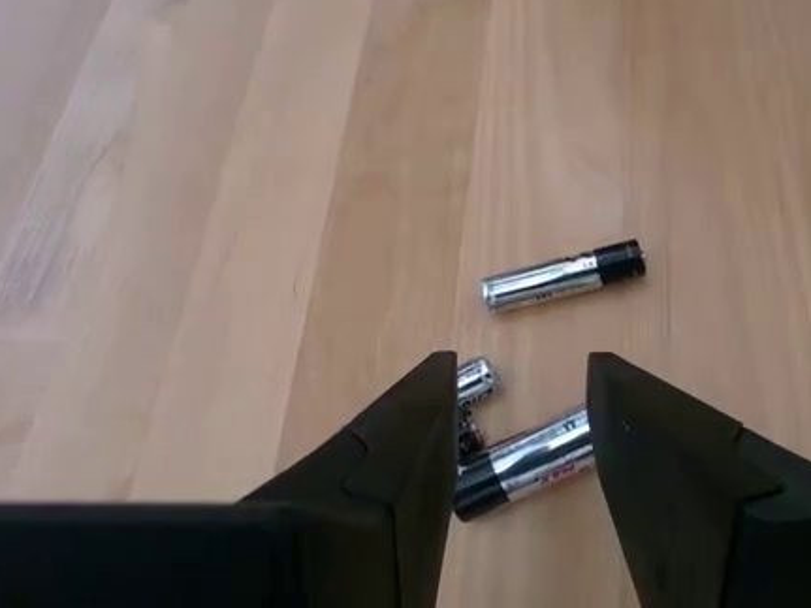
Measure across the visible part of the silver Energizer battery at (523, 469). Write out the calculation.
Real size ≈ 1.3 cm
Edges: (510, 438), (533, 492)
Size in pixels = √((533 - 510)² + (492 - 438)²) = 59 px
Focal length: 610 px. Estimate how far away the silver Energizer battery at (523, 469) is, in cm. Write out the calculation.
Depth = focal length · real size / size in pixels = 610 · 1.3 / 59 = 13.4 cm
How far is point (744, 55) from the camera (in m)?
0.180
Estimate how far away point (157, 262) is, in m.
0.209
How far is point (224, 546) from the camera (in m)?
0.034
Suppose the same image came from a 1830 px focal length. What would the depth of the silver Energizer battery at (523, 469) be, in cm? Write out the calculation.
Depth = focal length · real size / size in pixels = 1830 · 1.3 / 59 = 40.3 cm
